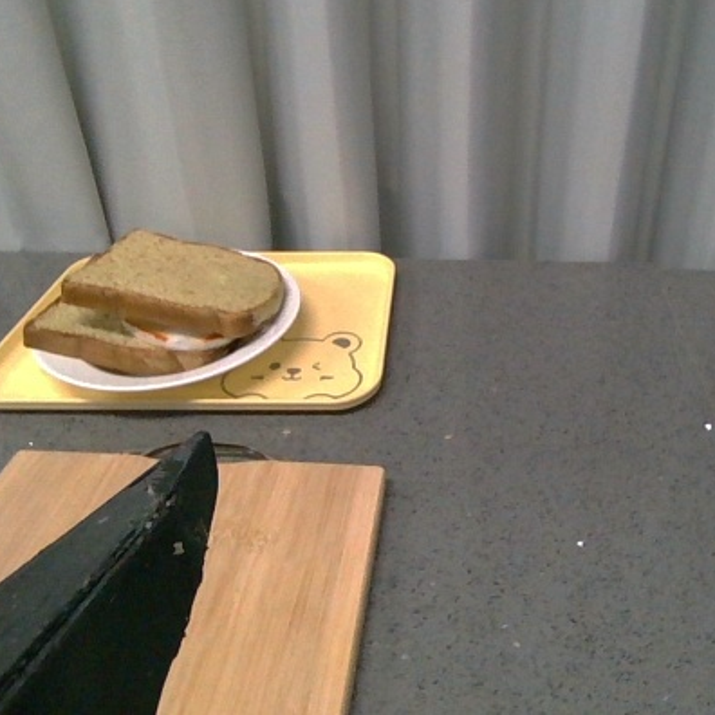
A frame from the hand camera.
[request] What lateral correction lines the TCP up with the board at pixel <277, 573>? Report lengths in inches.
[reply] 3.7 in left
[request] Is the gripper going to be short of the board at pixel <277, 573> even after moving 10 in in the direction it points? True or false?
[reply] False
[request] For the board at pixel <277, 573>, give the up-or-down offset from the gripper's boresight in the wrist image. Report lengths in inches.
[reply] 9.7 in down
